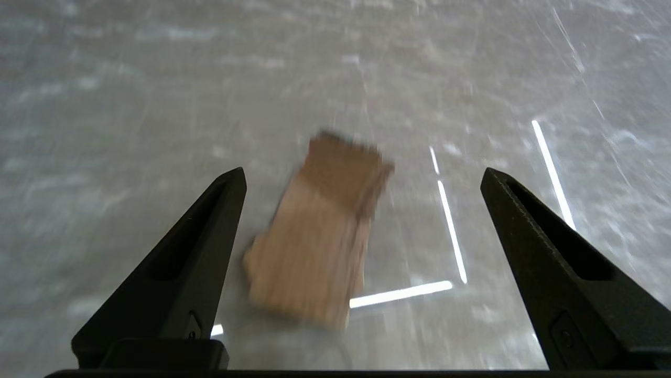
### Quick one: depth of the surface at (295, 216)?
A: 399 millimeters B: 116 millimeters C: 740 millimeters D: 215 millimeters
D

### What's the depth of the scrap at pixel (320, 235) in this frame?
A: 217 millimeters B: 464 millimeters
A

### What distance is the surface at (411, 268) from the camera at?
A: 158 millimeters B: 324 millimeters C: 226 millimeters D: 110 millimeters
C

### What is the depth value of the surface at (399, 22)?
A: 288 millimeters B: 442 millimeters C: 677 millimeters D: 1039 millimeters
A

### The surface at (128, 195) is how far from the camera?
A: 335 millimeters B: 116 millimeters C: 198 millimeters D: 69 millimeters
C

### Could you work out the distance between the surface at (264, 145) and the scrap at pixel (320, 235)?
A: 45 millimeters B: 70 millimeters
B

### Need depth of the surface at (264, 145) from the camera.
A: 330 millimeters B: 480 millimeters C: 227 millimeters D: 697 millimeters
C

